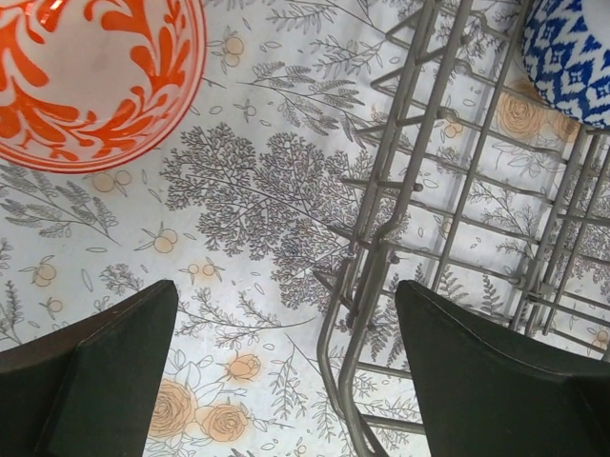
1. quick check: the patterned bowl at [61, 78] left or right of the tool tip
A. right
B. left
B
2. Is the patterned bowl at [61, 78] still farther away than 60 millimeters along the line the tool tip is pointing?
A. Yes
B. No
A
